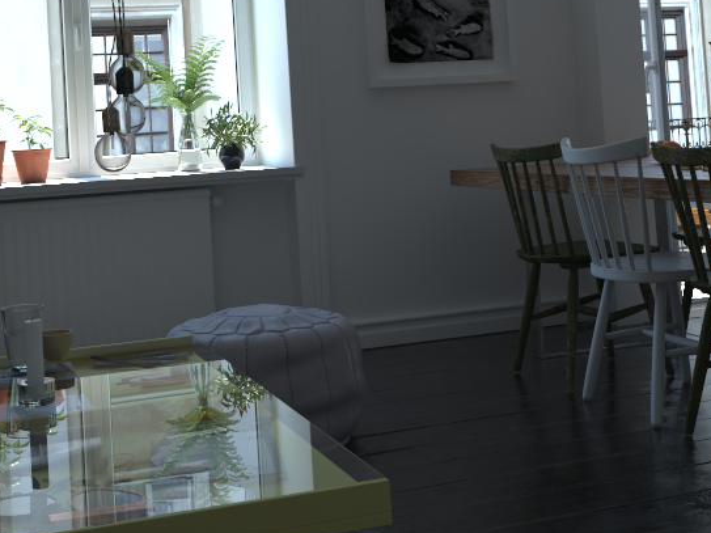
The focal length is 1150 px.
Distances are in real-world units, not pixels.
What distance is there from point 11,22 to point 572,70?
2.46 m

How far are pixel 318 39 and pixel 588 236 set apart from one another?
160cm

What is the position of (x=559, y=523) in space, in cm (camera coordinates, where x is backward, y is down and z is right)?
(-275, 57, 46)

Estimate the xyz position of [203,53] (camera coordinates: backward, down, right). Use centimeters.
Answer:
(-502, -94, -67)

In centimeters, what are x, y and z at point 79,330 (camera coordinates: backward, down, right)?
(-450, 24, -106)

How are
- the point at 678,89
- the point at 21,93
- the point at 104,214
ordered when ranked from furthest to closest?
the point at 678,89 → the point at 21,93 → the point at 104,214

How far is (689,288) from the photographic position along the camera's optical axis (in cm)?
446

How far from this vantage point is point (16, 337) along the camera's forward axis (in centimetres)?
268

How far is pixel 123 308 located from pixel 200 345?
3108 millimetres

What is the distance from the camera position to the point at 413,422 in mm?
3687

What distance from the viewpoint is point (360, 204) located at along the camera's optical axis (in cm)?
483

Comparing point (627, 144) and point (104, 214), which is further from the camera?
point (104, 214)

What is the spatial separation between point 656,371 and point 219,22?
8.34ft

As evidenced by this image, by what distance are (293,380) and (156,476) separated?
18.3 ft

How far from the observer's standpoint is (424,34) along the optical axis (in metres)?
4.85

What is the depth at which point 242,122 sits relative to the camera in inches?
186

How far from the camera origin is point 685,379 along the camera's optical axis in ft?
13.1

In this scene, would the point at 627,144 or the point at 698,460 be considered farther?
the point at 627,144

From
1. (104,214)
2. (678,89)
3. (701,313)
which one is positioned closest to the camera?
(104,214)

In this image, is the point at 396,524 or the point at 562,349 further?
the point at 562,349

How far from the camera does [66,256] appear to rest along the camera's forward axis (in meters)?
4.45

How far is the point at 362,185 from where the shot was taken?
4.82m

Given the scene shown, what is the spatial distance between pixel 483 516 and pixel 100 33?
292 centimetres
